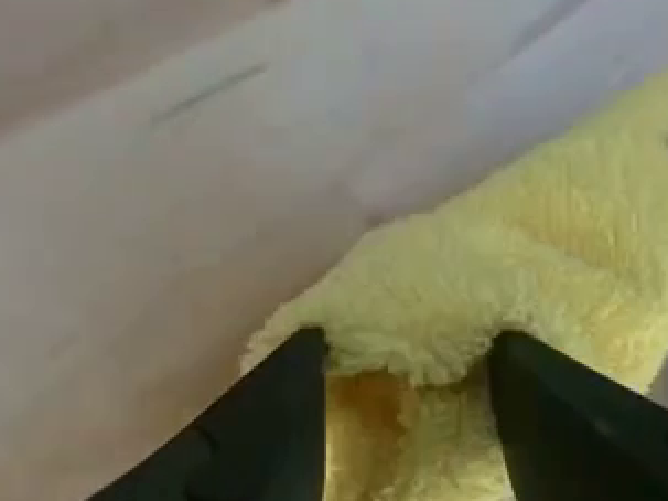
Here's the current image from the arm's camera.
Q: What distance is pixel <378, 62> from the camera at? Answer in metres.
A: Approx. 0.189 metres.
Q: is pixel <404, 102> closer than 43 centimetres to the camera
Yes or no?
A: Yes.
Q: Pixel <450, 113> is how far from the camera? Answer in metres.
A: Approx. 0.198 metres.
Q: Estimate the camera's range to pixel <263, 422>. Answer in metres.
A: Approx. 0.074 metres.
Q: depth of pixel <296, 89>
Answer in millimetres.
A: Approx. 174 millimetres.
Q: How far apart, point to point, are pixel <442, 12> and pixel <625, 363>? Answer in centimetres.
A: Approx. 11.8 centimetres.
